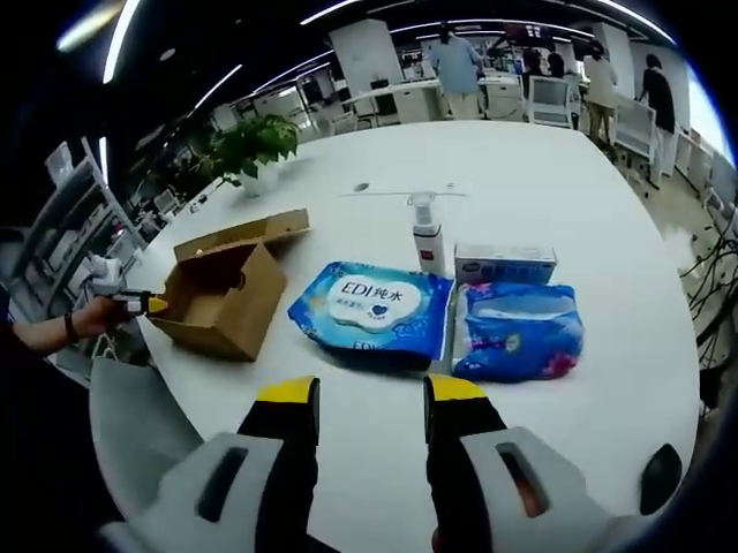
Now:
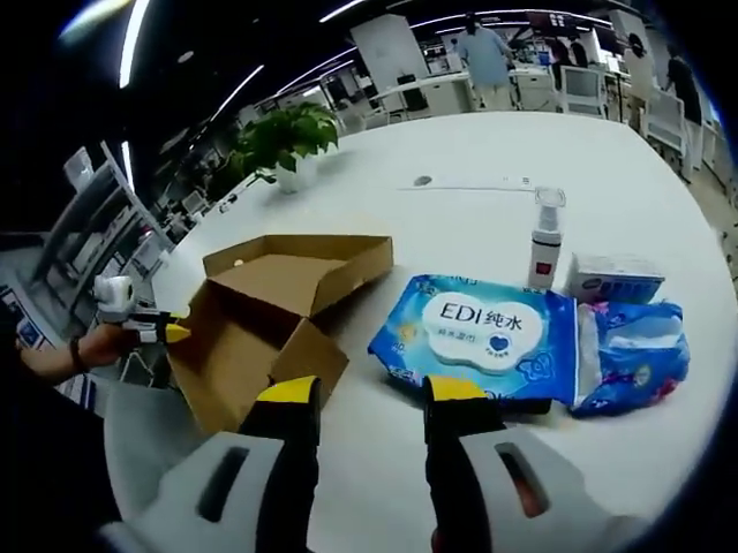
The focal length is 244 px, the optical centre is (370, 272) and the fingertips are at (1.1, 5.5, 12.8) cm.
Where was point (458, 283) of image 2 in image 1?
[360, 268]
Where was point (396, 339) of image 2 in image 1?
[308, 307]
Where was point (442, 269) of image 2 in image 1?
[352, 257]
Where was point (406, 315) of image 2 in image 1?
[318, 290]
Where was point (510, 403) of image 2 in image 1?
[386, 355]
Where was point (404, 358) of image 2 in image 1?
[312, 321]
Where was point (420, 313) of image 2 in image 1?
[328, 290]
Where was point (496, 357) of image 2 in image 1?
[375, 319]
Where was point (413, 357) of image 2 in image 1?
[319, 320]
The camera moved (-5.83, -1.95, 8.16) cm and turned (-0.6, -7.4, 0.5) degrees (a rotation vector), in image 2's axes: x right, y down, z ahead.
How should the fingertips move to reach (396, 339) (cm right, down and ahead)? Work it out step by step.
Match in image 1: (308, 307)
Lens distortion: small
Without the rotation = (308, 307) rotated by (0.6, 7.4, -0.5) degrees = (341, 304)
Shift in x = 341 − 396 = -55 px
Pixels from centre = 341 − 370 = -29 px
Depth = (focal length × move right − pixels from centre × move ahead) ÷ shift = (244 × (-5.83) − (-29) × 8.16) ÷ (-55) = (-1422.52 − (-236.64)) ÷ (-55) = -1185.88 ÷ (-55) = 21.6 cm
Right of the camera ≈ 2.4 cm
Down from the camera ≈ 6.1 cm
Offset = (right, down, depth) − fingertips = (2.4, 6.1, 21.6) − (1.1, 5.5, 12.8) = (1.3, 0.6, 8.8) cm
Between the fingers? no
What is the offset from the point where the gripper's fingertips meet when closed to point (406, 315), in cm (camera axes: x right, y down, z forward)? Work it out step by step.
Match in image 1: (318, 290)
Lens distortion: small
Without the rotation = (318, 290) rotated by (0.6, 7.4, -0.5) degrees = (350, 287)
Shift in x = 350 − 406 = -56 px
Pixels from centre = 350 − 370 = -20 px
Depth = (focal length × move right − pixels from centre × move ahead) ÷ shift = (244 × (-5.83) − (-20) × 8.16) ÷ (-56) = (-1422.52 − (-163.2)) ÷ (-56) = -1259.32 ÷ (-56) = 22.5 cm
Right of the camera = (x − centre x) × depth ÷ focal length = (406 − 370) × 22.5 ÷ 244 = 3.3 cm
Down from the camera = (y − centre y) × depth ÷ focal length = (315 − 272) × 22.5 ÷ 244 = 4.0 cm
Offset = (right, down, depth) − fingertips = (3.3, 4.0, 22.5) − (1.1, 5.5, 12.8) = (2.2, -1.5, 9.7) cm
Between the fingers? no
